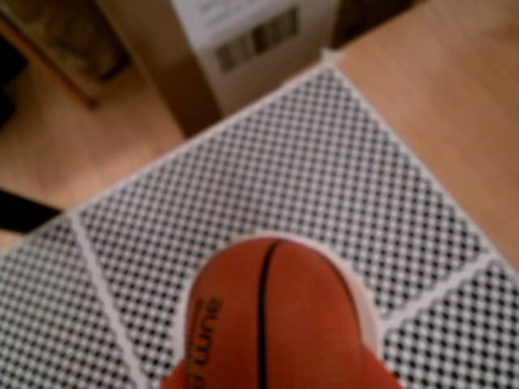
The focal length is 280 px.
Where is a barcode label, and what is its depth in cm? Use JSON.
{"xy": [281, 27], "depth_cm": 36.9}
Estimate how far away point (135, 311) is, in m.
0.222
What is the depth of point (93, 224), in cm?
24.4
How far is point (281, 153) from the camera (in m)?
0.245
